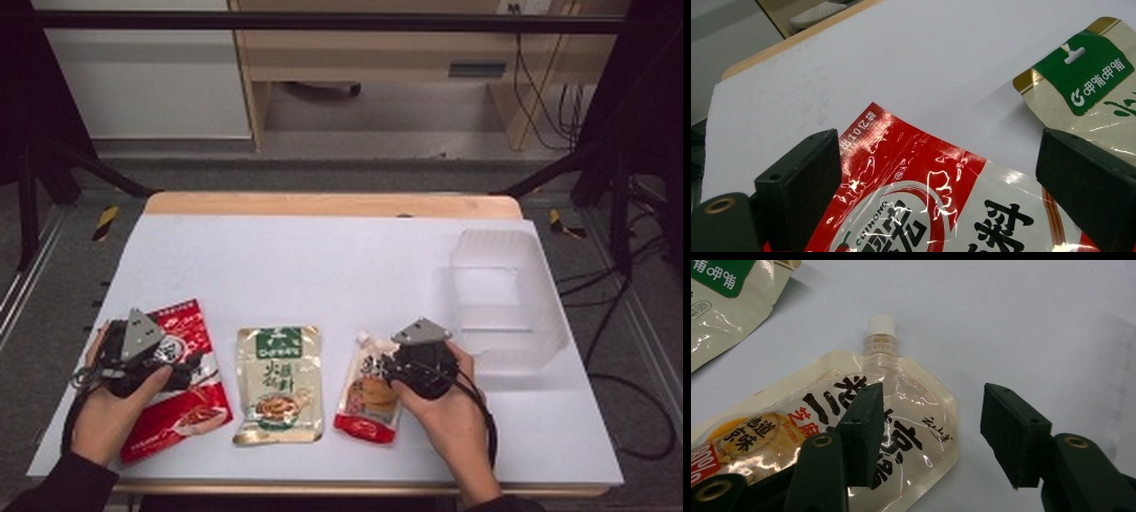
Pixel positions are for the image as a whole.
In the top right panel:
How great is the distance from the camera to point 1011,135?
0.166 m

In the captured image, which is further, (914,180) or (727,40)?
(727,40)

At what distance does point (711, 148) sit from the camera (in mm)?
235

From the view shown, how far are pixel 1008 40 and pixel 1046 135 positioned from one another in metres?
0.176

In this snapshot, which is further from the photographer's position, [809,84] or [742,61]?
[742,61]

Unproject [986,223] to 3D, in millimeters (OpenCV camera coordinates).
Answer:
(41, 55, 128)

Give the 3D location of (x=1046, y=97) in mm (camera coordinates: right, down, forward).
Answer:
(91, -20, 156)

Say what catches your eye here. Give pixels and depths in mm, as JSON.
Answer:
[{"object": "red packet", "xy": [910, 173], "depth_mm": 159}]

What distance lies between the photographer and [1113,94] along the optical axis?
16.4 cm

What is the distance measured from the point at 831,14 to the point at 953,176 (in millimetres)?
1794

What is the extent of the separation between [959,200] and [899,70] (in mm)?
151

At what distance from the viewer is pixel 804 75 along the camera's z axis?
277 millimetres

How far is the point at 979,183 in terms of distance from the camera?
0.144 meters

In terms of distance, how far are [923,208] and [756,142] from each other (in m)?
0.185

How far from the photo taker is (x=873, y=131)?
7.00 inches

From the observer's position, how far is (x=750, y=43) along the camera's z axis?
112.8cm

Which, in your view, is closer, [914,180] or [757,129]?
[914,180]

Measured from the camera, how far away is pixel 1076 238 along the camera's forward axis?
0.362 ft
